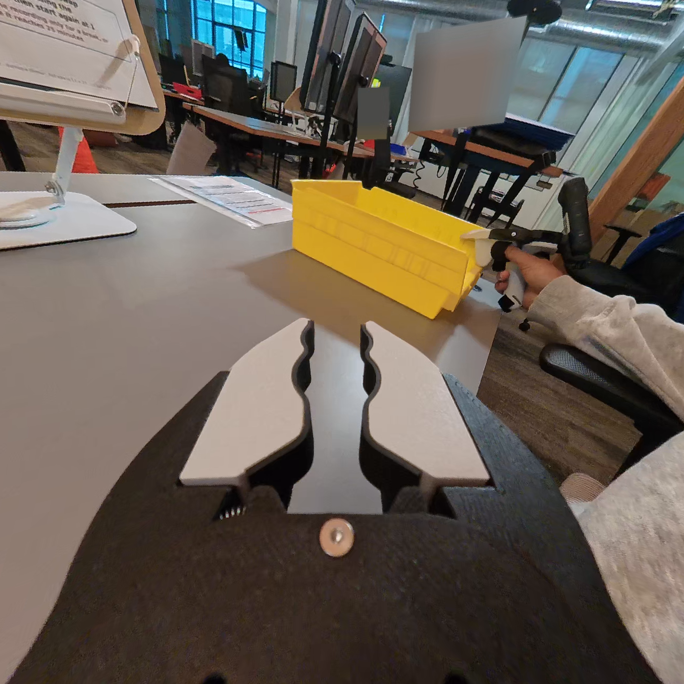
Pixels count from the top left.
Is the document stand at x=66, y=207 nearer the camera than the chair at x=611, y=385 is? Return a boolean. false
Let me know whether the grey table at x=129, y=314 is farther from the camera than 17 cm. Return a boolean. true
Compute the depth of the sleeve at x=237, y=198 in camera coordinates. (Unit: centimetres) 63.8 cm
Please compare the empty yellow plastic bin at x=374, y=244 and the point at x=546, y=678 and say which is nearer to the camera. the point at x=546, y=678
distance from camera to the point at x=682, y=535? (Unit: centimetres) 15.5 cm
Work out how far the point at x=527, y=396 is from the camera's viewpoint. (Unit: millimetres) 1572 mm
